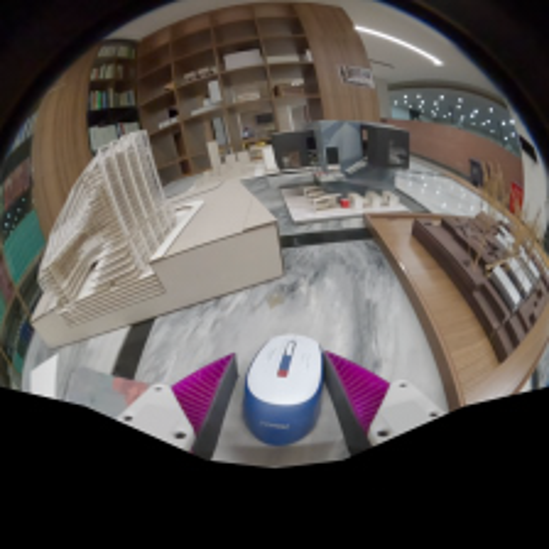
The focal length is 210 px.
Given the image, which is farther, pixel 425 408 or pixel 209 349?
pixel 209 349

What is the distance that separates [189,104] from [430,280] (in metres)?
3.341

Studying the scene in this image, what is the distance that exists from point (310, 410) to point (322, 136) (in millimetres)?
470

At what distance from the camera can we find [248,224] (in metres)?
0.260

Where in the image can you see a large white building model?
[136, 234]

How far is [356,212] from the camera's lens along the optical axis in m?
0.427

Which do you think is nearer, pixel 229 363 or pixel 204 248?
pixel 229 363

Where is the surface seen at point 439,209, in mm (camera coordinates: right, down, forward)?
(467, -182, 449)

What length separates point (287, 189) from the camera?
62.8 cm

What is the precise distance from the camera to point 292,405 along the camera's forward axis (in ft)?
0.372

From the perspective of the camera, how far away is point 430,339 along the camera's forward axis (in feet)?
0.591

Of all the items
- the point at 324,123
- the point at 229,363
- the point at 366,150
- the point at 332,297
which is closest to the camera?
the point at 229,363

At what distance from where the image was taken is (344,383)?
4.35 inches

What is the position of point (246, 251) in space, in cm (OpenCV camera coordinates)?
(-3.6, -2.8, 26.6)

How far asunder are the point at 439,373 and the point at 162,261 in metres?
0.339

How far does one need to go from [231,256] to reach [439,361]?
0.892 feet

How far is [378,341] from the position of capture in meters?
0.202

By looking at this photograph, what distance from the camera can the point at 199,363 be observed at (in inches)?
8.34
